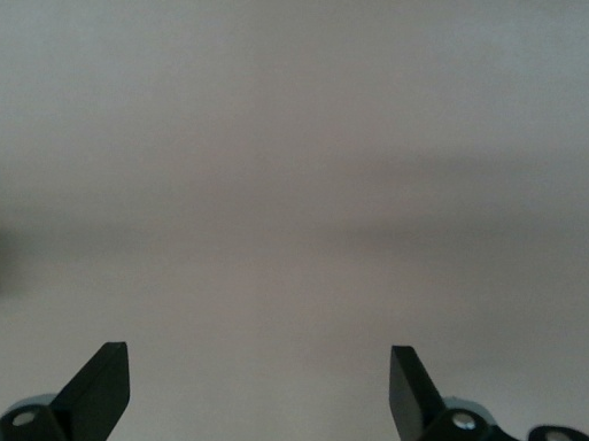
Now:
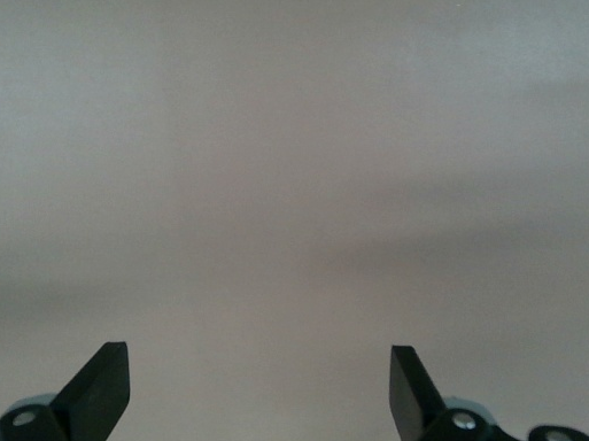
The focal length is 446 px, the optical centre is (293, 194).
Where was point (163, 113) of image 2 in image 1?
[251, 69]
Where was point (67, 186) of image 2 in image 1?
[148, 133]
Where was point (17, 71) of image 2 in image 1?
[112, 12]
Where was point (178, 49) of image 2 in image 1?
[273, 6]
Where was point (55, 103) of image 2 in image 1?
[145, 49]
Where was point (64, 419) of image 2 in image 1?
on the gripper
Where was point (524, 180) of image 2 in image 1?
out of view
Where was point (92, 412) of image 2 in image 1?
on the gripper
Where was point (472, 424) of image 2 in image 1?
on the gripper
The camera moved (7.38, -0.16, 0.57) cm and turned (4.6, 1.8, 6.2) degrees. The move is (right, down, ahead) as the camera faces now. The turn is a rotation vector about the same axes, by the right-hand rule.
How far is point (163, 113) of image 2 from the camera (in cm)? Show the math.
In image 1: (251, 69)
Lens distortion: small
Without the rotation = (251, 69) rotated by (-4.6, -1.8, -6.2) degrees = (227, 112)
Disparity in x = 227 - 163 = 64 px
Pixels from centre = 227 - 293 = -66 px
Depth = (focal length * move right - pixels from centre * move ahead) / disparity = (446 * 7.38 - (-66) * 0.57) / 64 = (3291.48 - (-37.62)) / 64 = 3329.1 / 64 = 52.0 cm
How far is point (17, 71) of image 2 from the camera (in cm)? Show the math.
In image 1: (112, 12)
Lens distortion: small
Without the rotation = (112, 12) rotated by (-4.6, -1.8, -6.2) degrees = (84, 71)
Disparity in x = 84 - 17 = 67 px
Pixels from centre = 84 - 293 = -209 px
Depth = (focal length * move right - pixels from centre * move ahead) / disparity = (446 * 7.38 - (-209) * 0.57) / 67 = (3291.48 - (-119.13)) / 67 = 3410.61 / 67 = 50.9 cm
